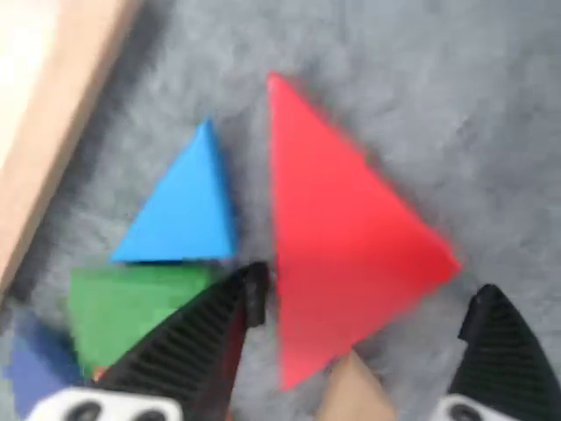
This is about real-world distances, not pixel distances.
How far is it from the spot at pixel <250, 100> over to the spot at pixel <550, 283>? 4.0 in
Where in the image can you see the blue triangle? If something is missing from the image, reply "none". <180, 224>
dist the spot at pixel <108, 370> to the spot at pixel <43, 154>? 2.0 in
